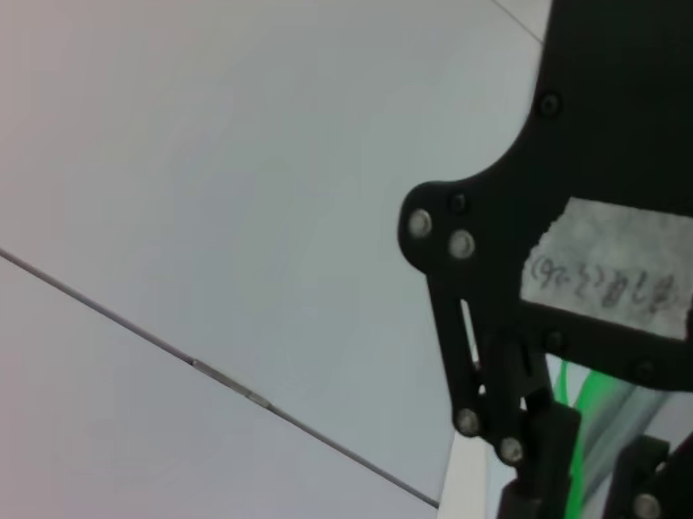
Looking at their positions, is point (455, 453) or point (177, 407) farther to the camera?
point (455, 453)

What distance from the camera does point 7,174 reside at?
367 mm

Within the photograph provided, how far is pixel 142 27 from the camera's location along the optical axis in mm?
429

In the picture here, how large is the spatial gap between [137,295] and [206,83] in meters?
0.130

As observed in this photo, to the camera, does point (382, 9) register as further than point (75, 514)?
Yes

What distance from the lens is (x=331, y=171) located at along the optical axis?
0.479 metres

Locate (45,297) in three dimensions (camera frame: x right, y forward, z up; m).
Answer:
(-0.138, 0.363, -0.017)

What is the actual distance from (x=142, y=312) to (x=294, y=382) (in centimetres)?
9.0

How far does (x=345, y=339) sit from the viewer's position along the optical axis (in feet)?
1.478

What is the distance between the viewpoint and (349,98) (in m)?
0.505

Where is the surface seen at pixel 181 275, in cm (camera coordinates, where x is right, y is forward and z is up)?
(-8.4, 40.3, -0.8)

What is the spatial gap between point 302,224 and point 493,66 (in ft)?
0.753

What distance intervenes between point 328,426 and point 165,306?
0.110m

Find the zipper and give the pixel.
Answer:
(575, 473)

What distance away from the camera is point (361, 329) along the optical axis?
0.458 meters

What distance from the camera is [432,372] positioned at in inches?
18.86

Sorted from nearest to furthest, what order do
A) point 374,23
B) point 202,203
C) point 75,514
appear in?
point 75,514 → point 202,203 → point 374,23

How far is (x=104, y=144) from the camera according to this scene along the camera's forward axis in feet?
1.306
